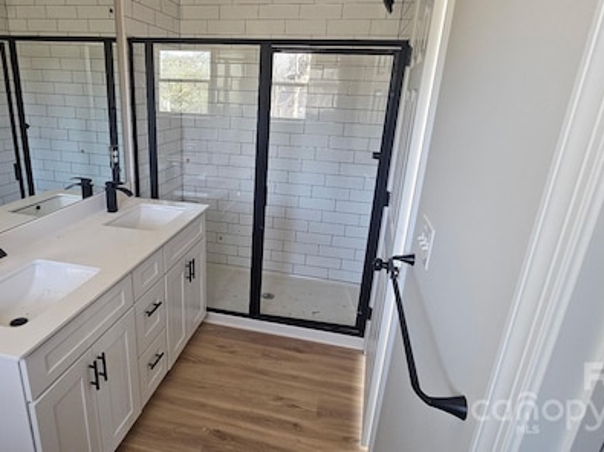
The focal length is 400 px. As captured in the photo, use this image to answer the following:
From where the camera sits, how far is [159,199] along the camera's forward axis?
276 cm

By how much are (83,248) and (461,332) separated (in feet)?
5.31

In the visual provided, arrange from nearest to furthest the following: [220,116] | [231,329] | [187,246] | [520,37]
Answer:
[520,37], [187,246], [231,329], [220,116]

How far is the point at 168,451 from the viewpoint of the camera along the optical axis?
1.76 meters

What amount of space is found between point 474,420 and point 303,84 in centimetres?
280

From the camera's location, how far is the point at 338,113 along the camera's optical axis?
315 cm

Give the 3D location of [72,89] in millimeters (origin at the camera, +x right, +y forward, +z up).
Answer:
(-1235, 2012, 736)

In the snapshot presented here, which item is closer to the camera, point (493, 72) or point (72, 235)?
point (493, 72)

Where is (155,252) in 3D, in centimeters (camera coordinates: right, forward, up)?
(-70, 182, -13)

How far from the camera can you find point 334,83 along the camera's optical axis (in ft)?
10.1

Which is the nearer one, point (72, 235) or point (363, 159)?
point (72, 235)

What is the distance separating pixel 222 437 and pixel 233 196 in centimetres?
203

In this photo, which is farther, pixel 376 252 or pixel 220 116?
pixel 220 116

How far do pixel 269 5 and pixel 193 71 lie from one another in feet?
2.44

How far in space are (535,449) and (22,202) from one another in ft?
6.66

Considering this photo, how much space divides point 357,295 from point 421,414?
228cm

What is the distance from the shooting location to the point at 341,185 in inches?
130

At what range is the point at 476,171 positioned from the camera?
821 millimetres

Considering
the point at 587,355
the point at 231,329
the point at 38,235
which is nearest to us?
the point at 587,355

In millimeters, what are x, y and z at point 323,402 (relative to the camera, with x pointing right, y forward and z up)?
(102, 2182, -948)

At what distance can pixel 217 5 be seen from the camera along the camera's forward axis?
3.00m

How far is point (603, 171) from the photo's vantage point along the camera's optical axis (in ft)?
1.45

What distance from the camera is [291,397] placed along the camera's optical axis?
2183 mm
